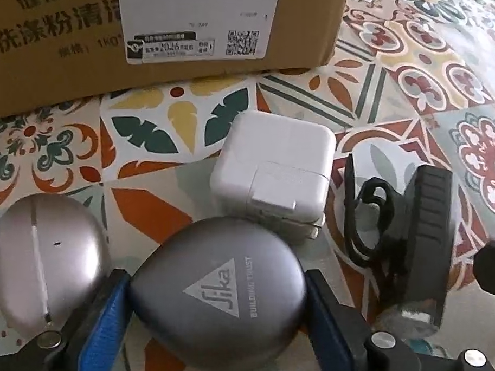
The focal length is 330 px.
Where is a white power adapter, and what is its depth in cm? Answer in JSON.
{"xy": [273, 164], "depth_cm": 12.6}
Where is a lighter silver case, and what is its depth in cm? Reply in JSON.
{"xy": [45, 262], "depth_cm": 11.0}
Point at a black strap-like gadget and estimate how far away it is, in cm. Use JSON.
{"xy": [425, 235], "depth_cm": 11.0}
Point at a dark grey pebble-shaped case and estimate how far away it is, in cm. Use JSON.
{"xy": [219, 300], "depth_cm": 9.9}
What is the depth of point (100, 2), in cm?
12.7
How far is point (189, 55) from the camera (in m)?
0.165
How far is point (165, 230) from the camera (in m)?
0.146
